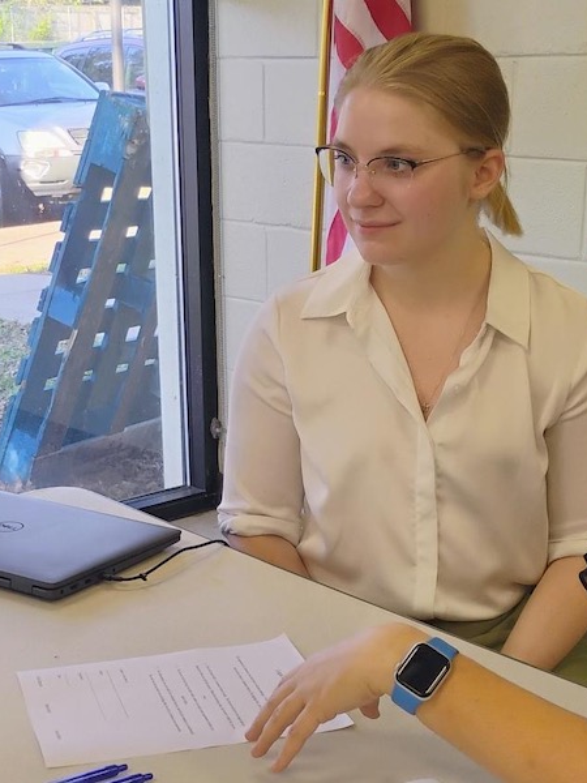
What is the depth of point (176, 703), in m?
1.182
